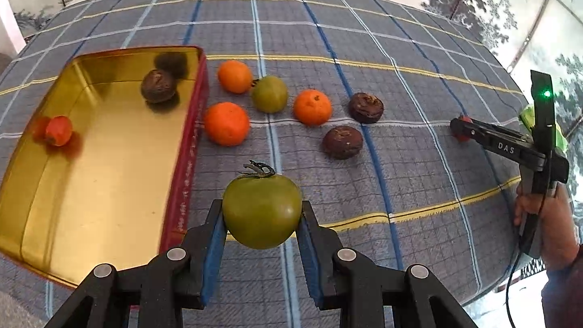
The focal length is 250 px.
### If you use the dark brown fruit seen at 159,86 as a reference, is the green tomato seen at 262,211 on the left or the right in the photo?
Right.

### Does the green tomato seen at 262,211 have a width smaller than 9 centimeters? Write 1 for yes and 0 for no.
1

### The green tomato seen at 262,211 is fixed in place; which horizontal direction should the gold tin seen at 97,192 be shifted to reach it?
Right.

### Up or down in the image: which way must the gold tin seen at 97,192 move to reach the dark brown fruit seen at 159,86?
Up.

